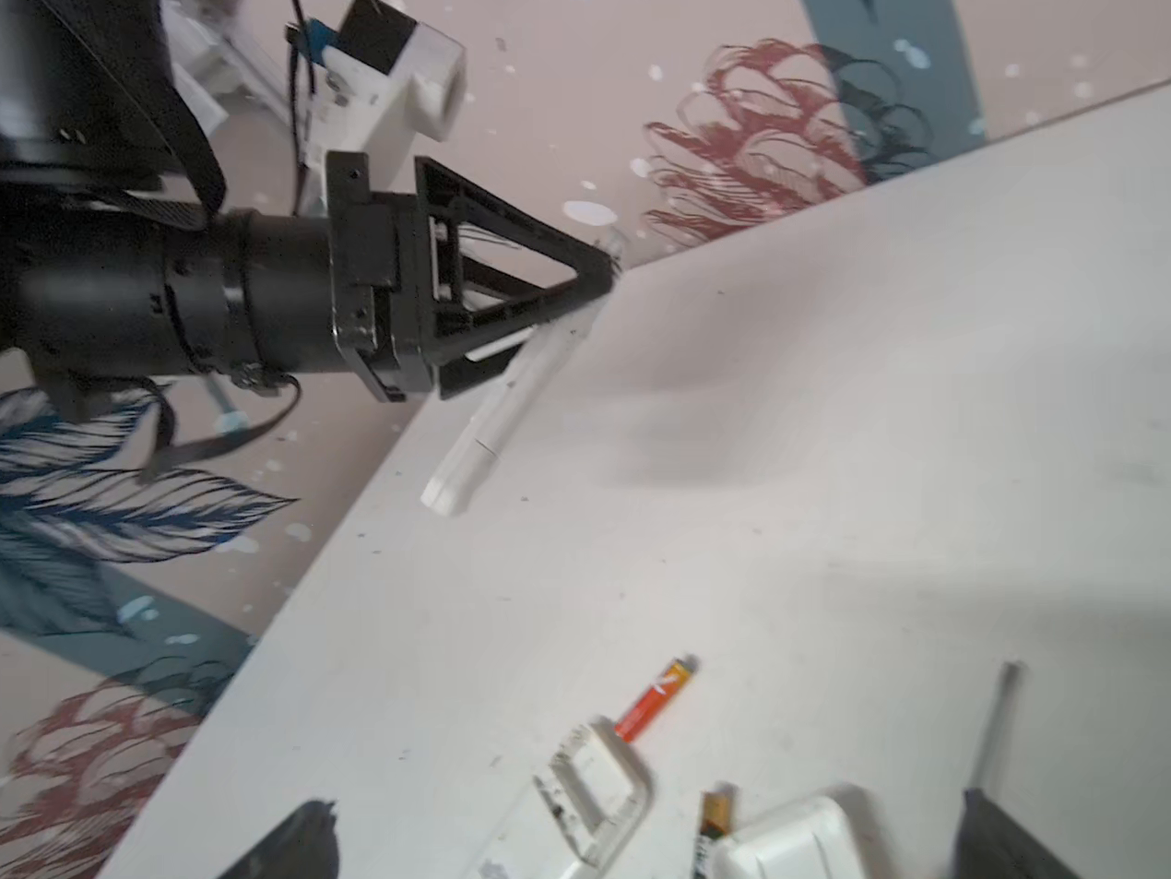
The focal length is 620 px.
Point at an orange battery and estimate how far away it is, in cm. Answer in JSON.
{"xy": [679, 674], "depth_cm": 28.8}
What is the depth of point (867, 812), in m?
0.216
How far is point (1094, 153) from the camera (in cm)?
33.1
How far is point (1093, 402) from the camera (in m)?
0.252
